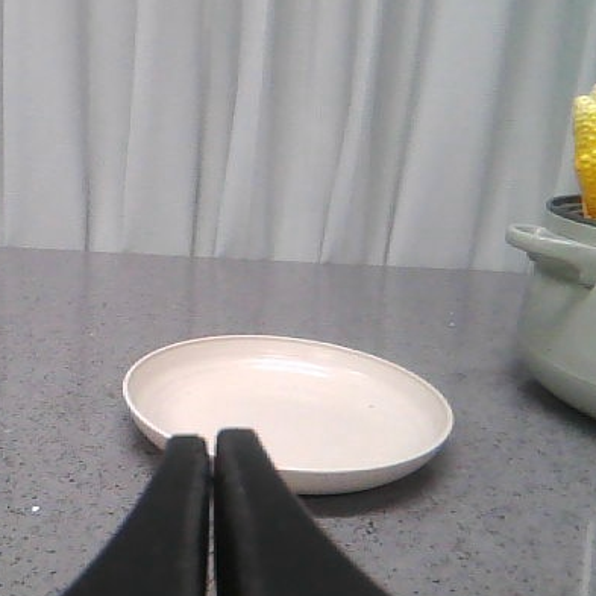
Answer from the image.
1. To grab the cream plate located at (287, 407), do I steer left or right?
Right
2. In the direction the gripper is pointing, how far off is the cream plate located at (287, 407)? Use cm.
~32 cm
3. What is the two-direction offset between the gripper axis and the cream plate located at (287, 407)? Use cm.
5 cm to the right; 18 cm down
